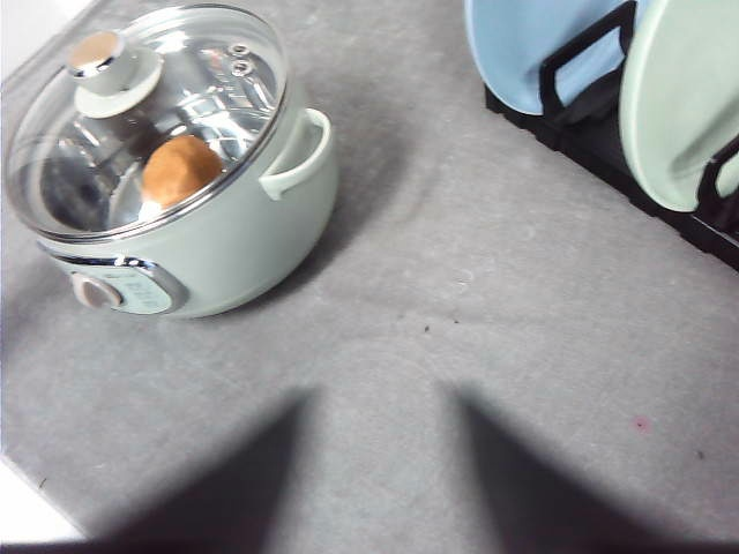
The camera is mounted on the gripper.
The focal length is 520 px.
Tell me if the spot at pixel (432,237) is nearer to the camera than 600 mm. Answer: Yes
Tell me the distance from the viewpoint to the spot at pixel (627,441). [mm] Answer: 339 mm
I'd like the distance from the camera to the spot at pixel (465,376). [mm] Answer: 383 mm
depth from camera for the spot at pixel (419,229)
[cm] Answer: 46.3 cm
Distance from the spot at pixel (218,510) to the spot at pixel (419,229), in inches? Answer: 15.8 in
